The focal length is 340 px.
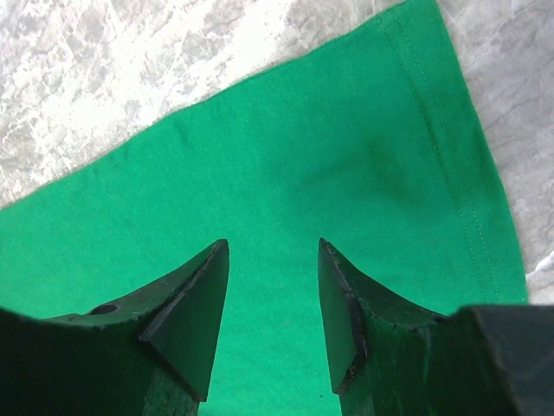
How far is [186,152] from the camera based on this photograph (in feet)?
0.604

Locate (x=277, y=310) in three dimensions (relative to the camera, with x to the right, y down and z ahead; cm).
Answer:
(-0.4, 6.4, 20.7)

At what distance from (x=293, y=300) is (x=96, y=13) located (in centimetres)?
18.5

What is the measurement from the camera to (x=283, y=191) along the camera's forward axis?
0.181 meters

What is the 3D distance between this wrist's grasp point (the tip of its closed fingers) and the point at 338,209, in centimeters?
4.8

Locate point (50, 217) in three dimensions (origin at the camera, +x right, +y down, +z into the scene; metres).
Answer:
(-0.150, 0.008, 0.217)

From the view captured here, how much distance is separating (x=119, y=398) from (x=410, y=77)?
0.156m

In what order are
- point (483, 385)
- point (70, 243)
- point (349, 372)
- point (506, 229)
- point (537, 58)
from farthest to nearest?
1. point (70, 243)
2. point (506, 229)
3. point (537, 58)
4. point (349, 372)
5. point (483, 385)

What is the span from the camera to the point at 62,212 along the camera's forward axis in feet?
0.701

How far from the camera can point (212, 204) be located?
19.2 cm

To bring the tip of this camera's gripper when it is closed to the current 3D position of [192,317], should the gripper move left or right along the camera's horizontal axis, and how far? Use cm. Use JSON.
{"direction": "left", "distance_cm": 2.0}

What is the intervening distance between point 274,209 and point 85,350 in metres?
0.140

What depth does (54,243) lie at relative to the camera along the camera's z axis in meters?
0.224

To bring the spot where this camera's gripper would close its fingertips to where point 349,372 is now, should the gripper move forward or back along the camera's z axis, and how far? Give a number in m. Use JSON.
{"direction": "back", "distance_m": 0.072}

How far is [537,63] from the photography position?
141 mm

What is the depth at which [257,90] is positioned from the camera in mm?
166

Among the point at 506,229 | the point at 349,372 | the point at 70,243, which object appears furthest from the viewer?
the point at 70,243

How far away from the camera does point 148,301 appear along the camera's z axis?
8.2cm

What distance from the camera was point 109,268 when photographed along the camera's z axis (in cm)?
22.2

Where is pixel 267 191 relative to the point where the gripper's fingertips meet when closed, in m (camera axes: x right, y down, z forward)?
(-0.004, -0.026, 0.034)

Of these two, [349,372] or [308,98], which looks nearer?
[349,372]

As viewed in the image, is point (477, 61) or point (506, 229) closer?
point (477, 61)

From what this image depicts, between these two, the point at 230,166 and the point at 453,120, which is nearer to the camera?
the point at 453,120

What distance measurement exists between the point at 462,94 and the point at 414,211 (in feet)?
0.190

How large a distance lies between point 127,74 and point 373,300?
0.167 meters

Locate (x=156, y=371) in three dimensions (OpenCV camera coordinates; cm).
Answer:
(-2.6, 3.4, 6.9)

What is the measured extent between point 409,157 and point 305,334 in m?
0.122
